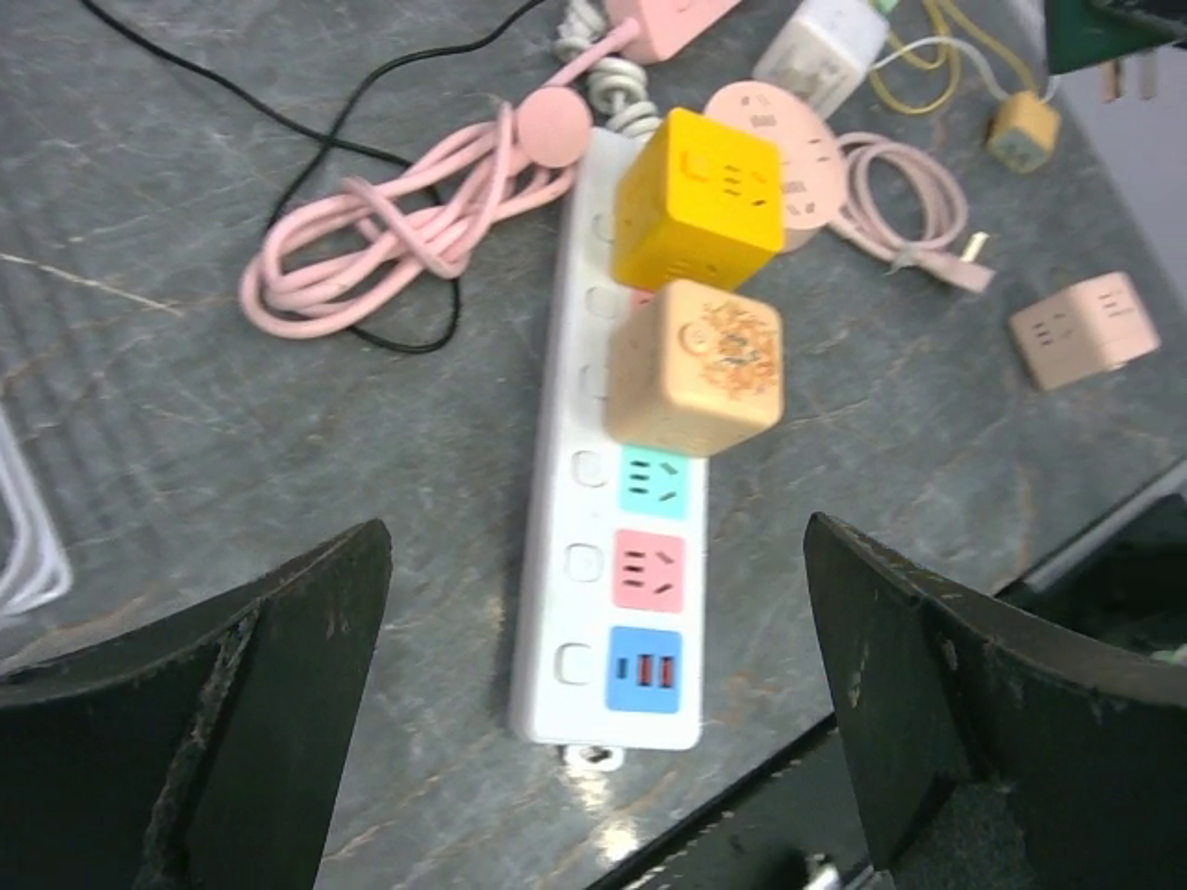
How far away does the yellow cube seen at (698, 203) sit from the point where this was shot?
(A) 30.9cm
(B) 14.7cm
-> A
How far away does the round pink socket seen at (553, 121) sit from the point where this was shot?
(A) 75.3cm
(B) 34.5cm
(C) 164.4cm
(D) 15.8cm
-> B
How far away does the white power strip seen at (612, 603) sit from the point where this was shot?
(A) 60.0cm
(B) 30.8cm
(C) 226.7cm
(D) 116.6cm
-> B
How far away does the beige cube plug seen at (698, 353) sit from the point where this was shot?
(A) 19.9cm
(B) 28.5cm
-> B
Could a parallel gripper set to 7.1cm close around the round pink socket seen at (553, 121)?
(A) No
(B) Yes
-> B
Measure the width of the beige cube plug seen at (698, 353) from the image.
(A) 7.4cm
(B) 2.4cm
(C) 4.2cm
-> A
